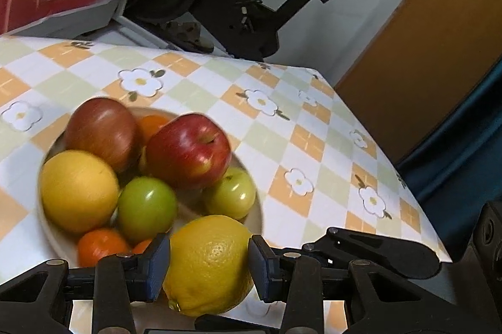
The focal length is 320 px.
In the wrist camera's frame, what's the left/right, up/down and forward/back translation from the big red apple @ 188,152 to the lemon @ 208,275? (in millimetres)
Right 14 millimeters; down 62 millimeters; back 84 millimeters
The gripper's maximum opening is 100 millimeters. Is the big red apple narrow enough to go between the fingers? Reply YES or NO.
YES
